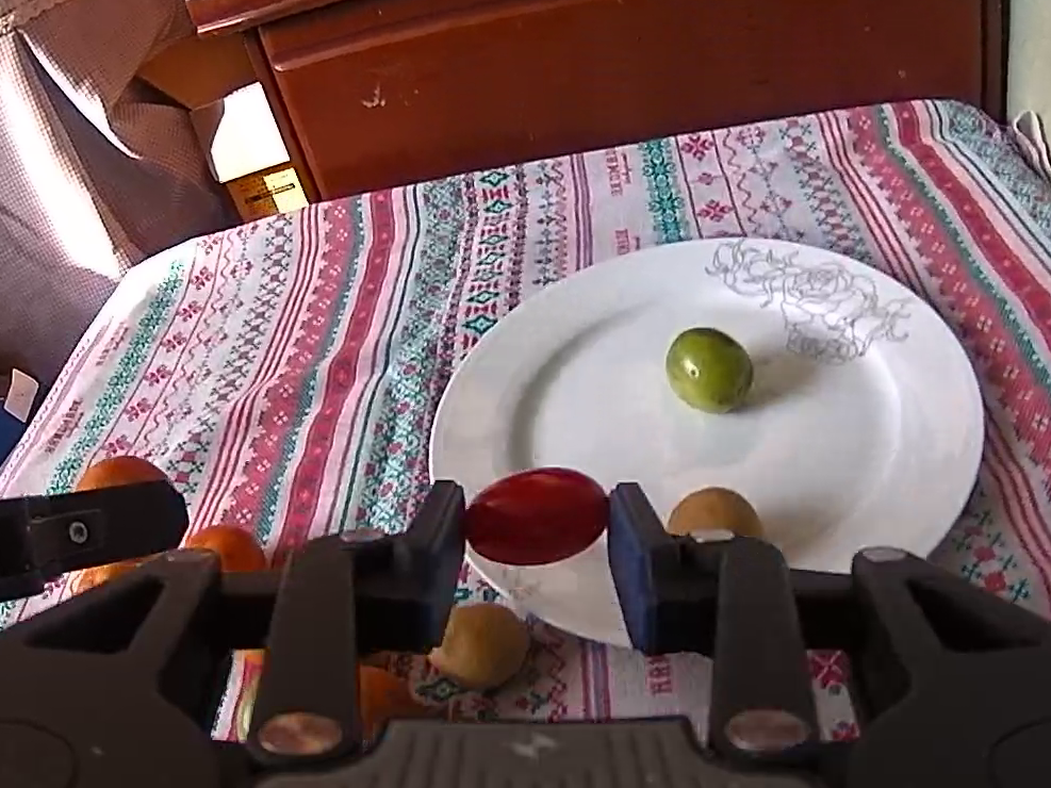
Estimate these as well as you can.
Tell me if the green fruit at 711,374 would slide into a 2 cm opening without touching the sides.
=> Nope.
I'd like the distance from the camera to the green fruit at 711,374.
=> 28.2 cm.
How far does the white plate at 853,442 lie from the point of view of this shot?
=> 26.5 cm.
